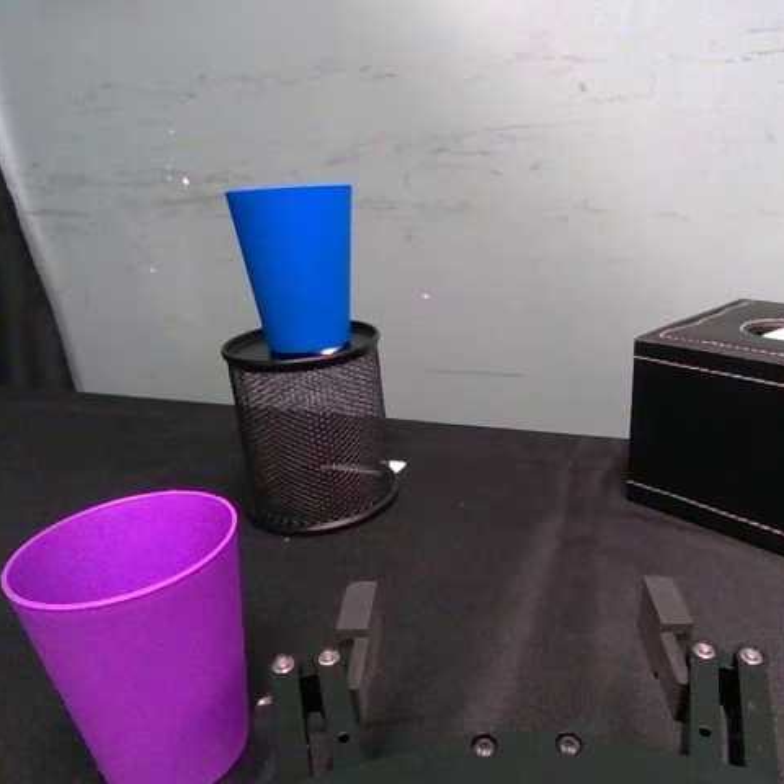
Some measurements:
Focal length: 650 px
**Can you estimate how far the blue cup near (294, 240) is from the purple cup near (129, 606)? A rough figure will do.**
20cm

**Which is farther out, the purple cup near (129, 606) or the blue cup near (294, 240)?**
the blue cup

